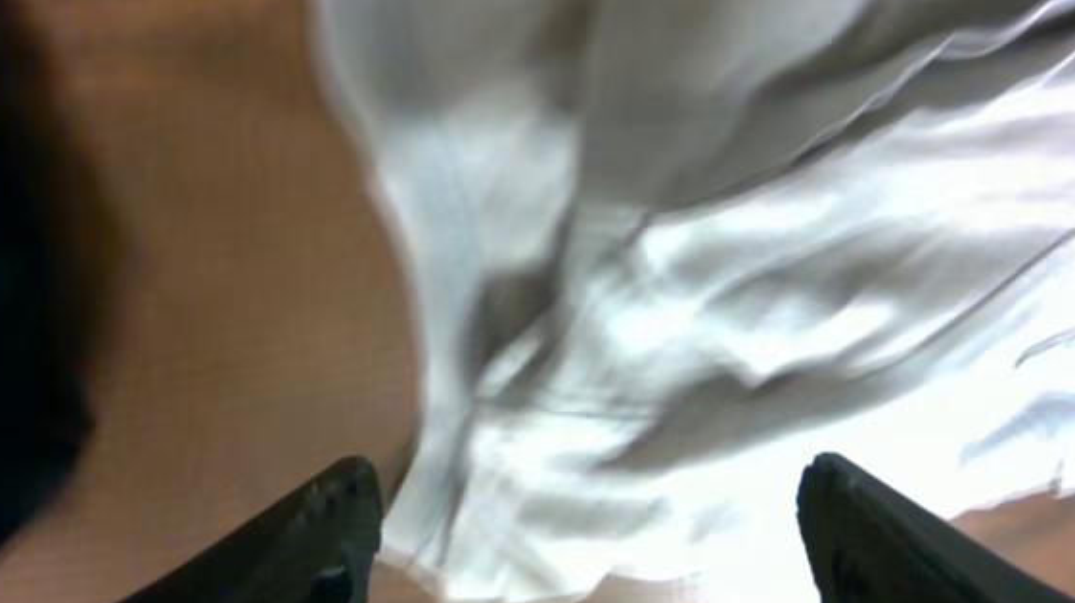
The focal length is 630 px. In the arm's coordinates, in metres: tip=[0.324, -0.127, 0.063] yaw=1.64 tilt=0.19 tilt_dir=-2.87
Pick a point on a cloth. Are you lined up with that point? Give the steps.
Cloth: pixel (784, 169)
Going straight down, the gripper lands at: (598, 320)
Error right in the image ≈ 0.045 m
Error up in the image ≈ 0.040 m
Image right, in the arm's axes = (cos(yaw), sin(yaw)) = (cos(1.64), sin(1.64)) = (-0.069, 0.998)
Image up, in the arm's axes = (-sin(yaw), cos(yaw)) = (-0.998, -0.069)
Move = error right · image right + error up · image up = 0.045 · (-0.069, 0.998) + 0.040 · (-0.998, -0.069) = (-0.043, 0.042) m
Target = tip + move = (0.324, -0.127) + (-0.043, 0.042) = (0.281, -0.085) m
Distance to move = √((-0.043)² + 0.042²) = 0.060 m
Lined up (within 0.02 m)? 0.060 ≥ 0.02, so no
